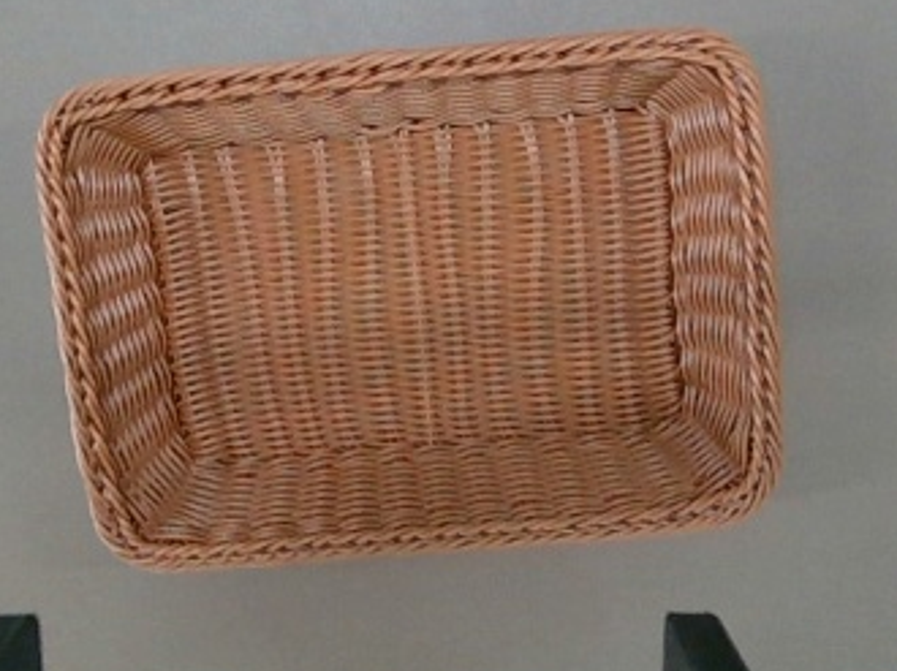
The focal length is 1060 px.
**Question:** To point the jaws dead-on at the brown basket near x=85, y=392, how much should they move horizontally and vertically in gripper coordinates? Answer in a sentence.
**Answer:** The sideways and vertical offset from the gripper's axis to the brown basket near x=85, y=392 is 15.2 cm left and 4.1 cm down.

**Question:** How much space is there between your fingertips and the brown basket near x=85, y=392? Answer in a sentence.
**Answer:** Distance from the claw tips to the brown basket near x=85, y=392 is estimated at 37.4 cm.

